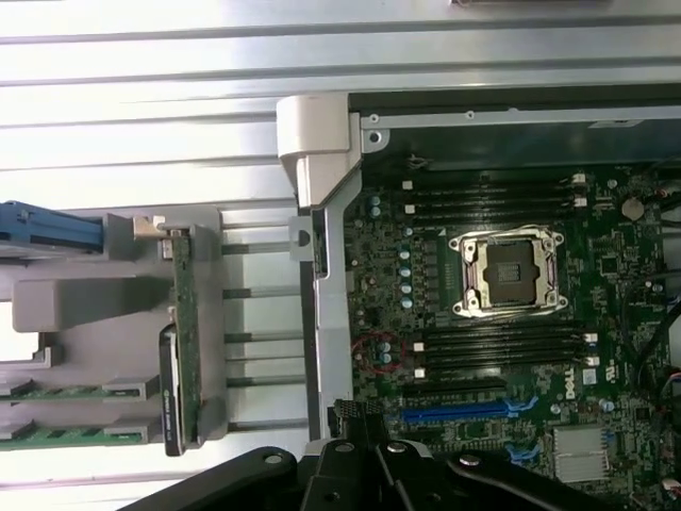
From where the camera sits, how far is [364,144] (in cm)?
21.8

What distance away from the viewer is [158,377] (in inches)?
14.34

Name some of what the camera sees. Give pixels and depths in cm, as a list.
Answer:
- motherboard (426, 319): 36.3 cm
- holder (76, 309): 24.9 cm
- processor socket (509, 273): 36.4 cm
- ram (78, 394): 34.7 cm

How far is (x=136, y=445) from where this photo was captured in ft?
1.21

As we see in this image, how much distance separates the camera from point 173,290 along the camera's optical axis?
301 mm

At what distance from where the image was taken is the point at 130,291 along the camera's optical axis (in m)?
0.34

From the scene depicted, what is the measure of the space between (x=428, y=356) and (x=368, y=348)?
0.05 meters

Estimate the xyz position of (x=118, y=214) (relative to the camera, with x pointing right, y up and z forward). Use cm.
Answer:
(-19.7, 4.1, 37.1)

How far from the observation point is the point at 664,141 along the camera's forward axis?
0.960 ft

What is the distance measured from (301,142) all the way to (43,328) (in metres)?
0.17

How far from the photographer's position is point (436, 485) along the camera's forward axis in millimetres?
89

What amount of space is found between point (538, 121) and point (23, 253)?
35.5 cm

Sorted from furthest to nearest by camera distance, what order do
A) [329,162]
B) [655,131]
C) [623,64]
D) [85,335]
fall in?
[623,64] → [85,335] → [655,131] → [329,162]

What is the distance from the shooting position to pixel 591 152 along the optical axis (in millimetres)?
330

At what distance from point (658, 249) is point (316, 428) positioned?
0.34 metres

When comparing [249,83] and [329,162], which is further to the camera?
[249,83]

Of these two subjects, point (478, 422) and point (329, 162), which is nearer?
point (329, 162)

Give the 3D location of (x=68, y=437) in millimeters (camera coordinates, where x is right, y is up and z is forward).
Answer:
(-228, -148, 348)
